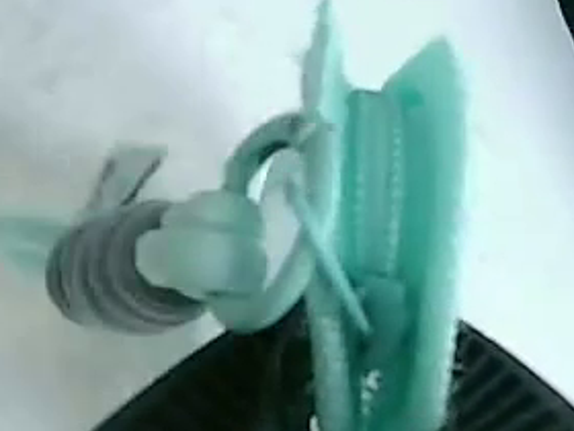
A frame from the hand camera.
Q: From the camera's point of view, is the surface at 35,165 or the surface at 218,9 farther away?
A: the surface at 218,9
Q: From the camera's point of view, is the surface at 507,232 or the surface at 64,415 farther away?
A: the surface at 507,232
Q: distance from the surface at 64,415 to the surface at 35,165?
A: 0.080 meters
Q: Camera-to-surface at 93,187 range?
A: 0.320 meters
